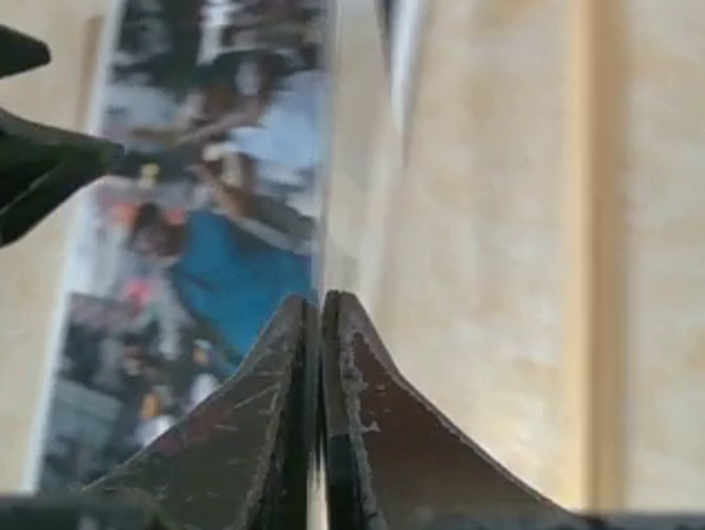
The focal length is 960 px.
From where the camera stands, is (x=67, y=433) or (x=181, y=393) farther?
(x=67, y=433)

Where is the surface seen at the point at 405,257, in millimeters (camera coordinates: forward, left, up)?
(536, -29, 5)

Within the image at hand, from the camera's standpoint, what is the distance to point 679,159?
0.443 m

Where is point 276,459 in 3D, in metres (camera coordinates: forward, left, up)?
(0.086, 0.007, -0.017)

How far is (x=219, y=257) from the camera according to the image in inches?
24.60

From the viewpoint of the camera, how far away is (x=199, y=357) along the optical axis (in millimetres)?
629

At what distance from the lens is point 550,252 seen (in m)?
0.481

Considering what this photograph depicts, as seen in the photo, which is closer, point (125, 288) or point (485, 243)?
point (485, 243)

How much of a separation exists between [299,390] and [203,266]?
538 mm

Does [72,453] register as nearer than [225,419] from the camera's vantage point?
No

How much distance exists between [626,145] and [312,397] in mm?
386

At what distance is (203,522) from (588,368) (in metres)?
0.411

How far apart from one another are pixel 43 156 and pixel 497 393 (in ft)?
0.821

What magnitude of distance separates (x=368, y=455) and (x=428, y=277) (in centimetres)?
44.3

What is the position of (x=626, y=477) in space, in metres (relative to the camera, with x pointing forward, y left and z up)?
(0.451, -0.125, -0.096)

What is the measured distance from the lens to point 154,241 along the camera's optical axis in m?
0.667

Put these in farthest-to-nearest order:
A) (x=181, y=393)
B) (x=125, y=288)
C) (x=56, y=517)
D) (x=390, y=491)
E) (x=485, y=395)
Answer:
(x=125, y=288), (x=181, y=393), (x=485, y=395), (x=390, y=491), (x=56, y=517)

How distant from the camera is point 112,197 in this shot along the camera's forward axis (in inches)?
27.68

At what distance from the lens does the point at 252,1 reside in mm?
622

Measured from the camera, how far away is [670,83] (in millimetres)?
448

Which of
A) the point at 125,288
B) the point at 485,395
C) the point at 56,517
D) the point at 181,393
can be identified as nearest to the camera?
the point at 56,517

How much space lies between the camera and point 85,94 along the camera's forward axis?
2.413ft

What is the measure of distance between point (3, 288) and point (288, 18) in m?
0.354
